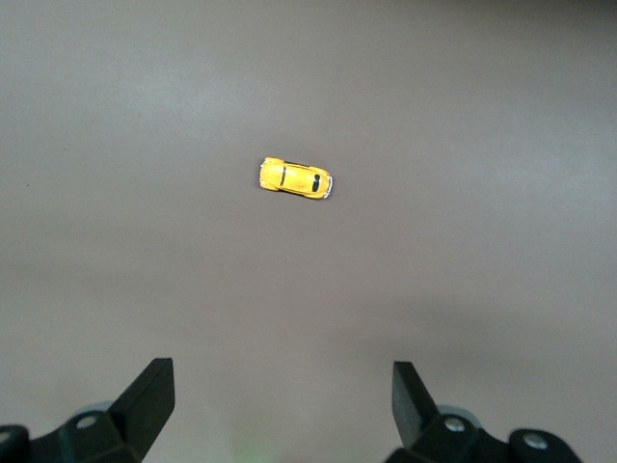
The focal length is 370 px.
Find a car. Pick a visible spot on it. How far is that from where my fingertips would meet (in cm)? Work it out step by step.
Where the fingertips would meet: at (286, 368), depth ~ 16.4 cm
Car: at (295, 178), depth ~ 54.7 cm
Ahead = object depth - fingertip depth = 54.7 - 16.4 = 38.3 cm
Right of the fingertips ~ -1.2 cm
Down from the fingertips ~ -13.9 cm
Straight-line distance = sqrt(ahead**2 + right**2 + down**2) = sqrt(38.3**2 + (-1.2)**2 + (-13.9)**2) = 40.8 cm
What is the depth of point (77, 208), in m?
0.604
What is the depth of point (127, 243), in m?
0.609
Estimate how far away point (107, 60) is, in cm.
57.3
